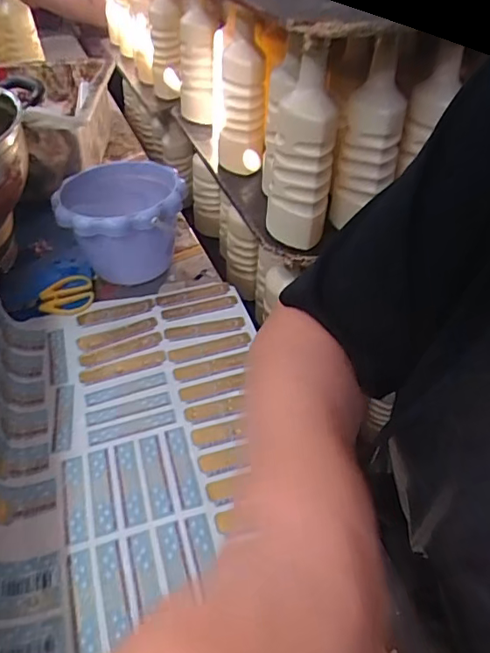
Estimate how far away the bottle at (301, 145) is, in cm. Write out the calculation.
Opposite edges: (318, 40), (293, 249)
True size ≈ 25.9 cm
Size in the image = √((318 - 293)² + (249 - 40)²) = 210 px
Focal length ≈ 520 px
Depth = focal length · true size / size in the image = 520 · 25.9 / 210 = 64.1 cm
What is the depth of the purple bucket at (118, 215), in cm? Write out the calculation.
Opposite edges: (51, 203), (183, 203)
True size ≈ 17.3 cm
Size in the image = 183 - 51 = 132 px
Depth = focal length · true size / size in the image = 520 · 17.3 / 132 = 68.2 cm
